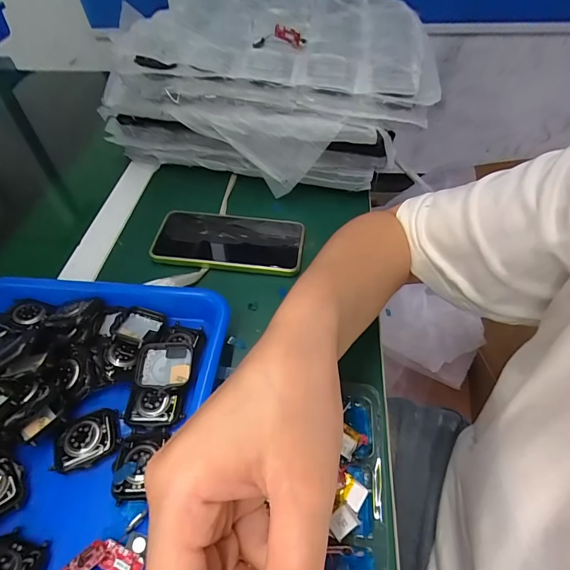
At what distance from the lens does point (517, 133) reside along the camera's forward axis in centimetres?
105.8

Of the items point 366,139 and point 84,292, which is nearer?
point 84,292

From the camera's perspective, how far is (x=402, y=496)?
1.382 ft

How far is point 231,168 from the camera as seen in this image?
470 millimetres

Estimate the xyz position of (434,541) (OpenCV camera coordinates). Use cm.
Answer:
(14.8, 25.4, 36.8)

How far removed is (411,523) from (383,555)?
0.205 meters

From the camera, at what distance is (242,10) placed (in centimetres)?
47.7

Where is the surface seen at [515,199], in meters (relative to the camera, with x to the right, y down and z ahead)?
(0.143, -0.053, 0.233)

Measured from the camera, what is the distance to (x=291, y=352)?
0.505 ft

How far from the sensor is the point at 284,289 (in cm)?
38.6

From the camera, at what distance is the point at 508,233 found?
235 mm

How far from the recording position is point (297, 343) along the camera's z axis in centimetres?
15.7

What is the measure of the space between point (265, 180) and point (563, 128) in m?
1.097

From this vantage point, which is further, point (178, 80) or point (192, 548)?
point (178, 80)

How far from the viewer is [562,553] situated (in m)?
0.183

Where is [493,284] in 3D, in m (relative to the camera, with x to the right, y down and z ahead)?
(0.145, 0.000, 0.261)

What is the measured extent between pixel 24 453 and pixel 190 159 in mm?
358

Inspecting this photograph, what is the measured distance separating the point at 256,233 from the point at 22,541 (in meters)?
0.400

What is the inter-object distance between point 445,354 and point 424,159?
599 mm

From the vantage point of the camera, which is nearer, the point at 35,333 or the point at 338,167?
the point at 35,333

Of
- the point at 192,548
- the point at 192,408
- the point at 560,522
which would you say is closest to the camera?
the point at 192,548

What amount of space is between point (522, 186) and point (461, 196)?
0.043 m

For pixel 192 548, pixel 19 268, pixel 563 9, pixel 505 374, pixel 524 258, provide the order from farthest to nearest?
pixel 19 268 → pixel 563 9 → pixel 505 374 → pixel 524 258 → pixel 192 548
